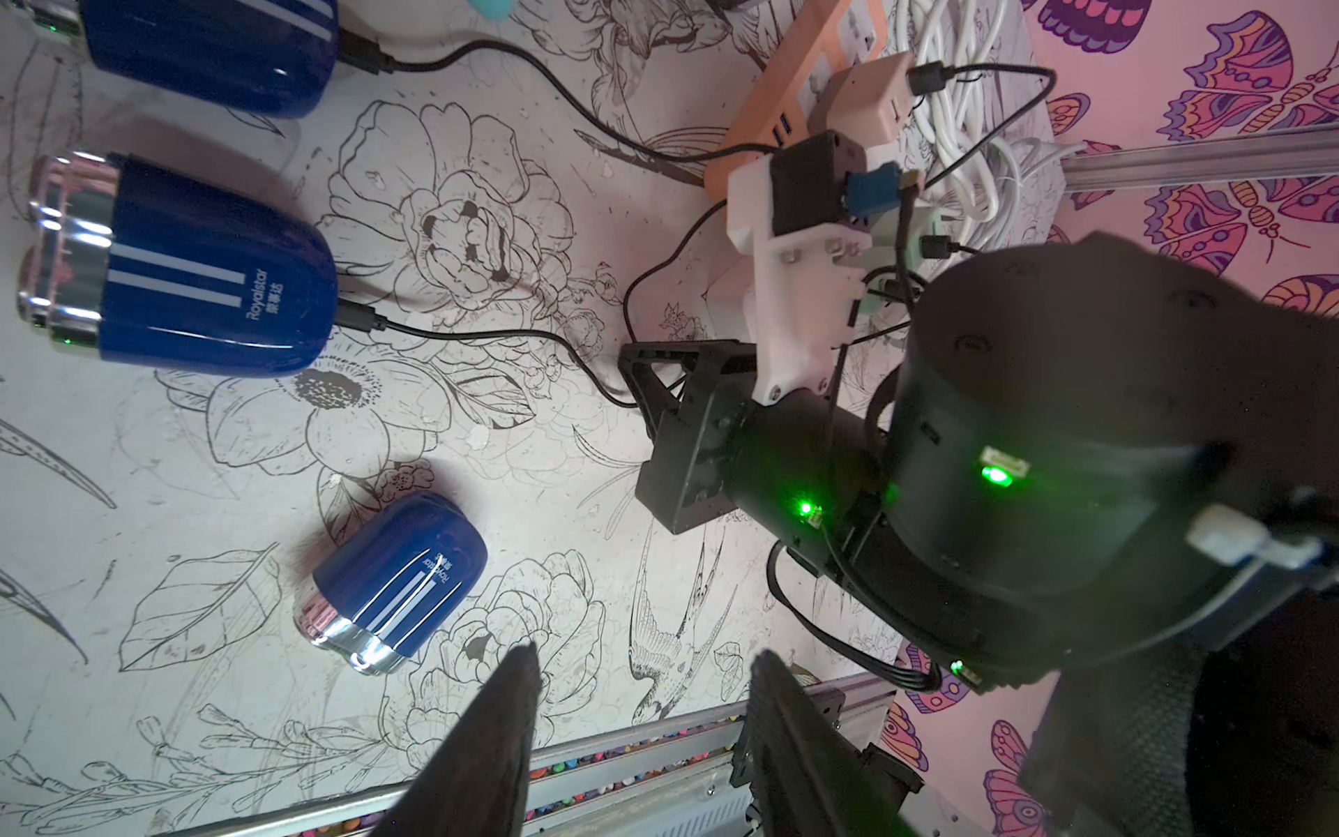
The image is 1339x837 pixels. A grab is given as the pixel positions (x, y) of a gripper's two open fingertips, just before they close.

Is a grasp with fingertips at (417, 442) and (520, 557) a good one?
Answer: No

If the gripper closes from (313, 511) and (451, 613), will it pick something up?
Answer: Yes

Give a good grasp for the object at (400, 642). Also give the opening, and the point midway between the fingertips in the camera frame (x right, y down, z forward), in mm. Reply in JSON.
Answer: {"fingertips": [[279, 619], [485, 525]], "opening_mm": 87, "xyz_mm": [-117, 68, 217]}

